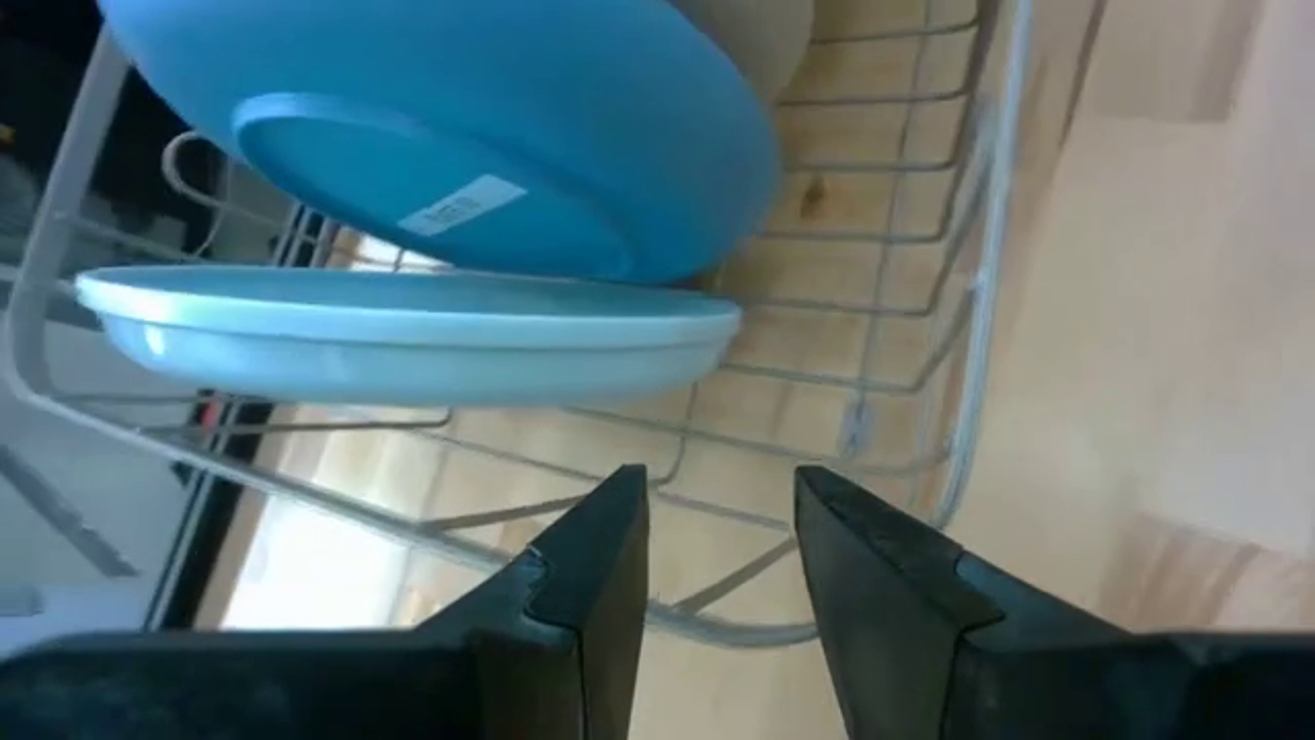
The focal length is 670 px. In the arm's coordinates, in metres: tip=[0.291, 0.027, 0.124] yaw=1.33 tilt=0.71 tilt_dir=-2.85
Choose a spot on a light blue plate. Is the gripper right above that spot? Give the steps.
Light blue plate: pixel (284, 336)
Spot straight below the gripper: (852, 518)
Error right in the picture ≈ -0.078 m
Error up in the picture ≈ 0.029 m
Picture right, in the arm's axes = (cos(yaw), sin(yaw)) = (cos(1.33), sin(1.33)) = (0.238, 0.971)
Picture up, in the arm's axes = (-sin(yaw), cos(yaw)) = (-0.971, 0.238)
Move = error right × picture right + error up × picture up = -0.078 × (0.238, 0.971) + 0.029 × (-0.971, 0.238) = (-0.047, -0.069) m
New position = tip + move = (0.291, 0.027) + (-0.047, -0.069) = (0.244, -0.042) m
Distance to move = √((-0.047)² + (-0.069)²) = 0.083 m
Lined up (within 0.02 m)? 0.083 ≥ 0.02, so no
